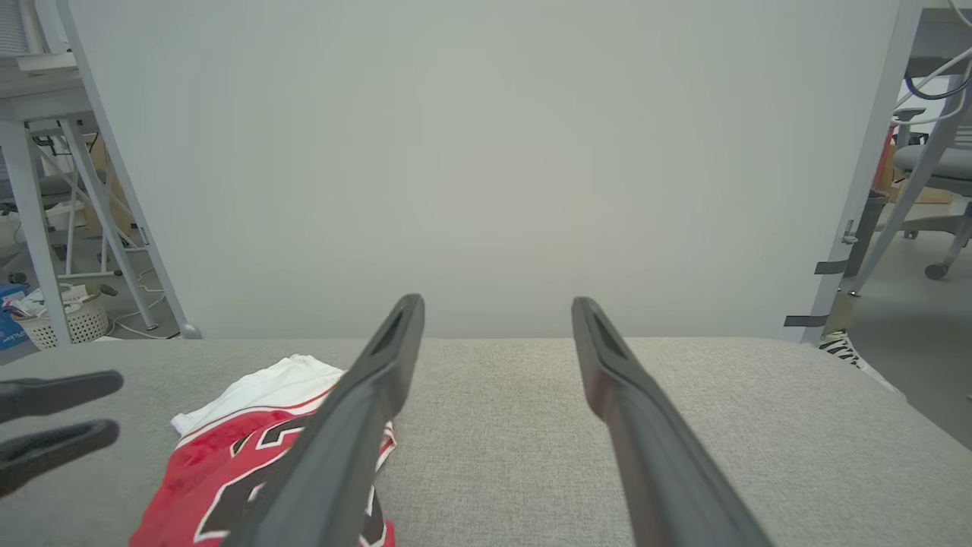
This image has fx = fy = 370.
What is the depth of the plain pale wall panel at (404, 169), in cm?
58.6
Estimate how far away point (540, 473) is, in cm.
26.2
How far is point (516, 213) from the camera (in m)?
0.577
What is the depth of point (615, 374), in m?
0.080
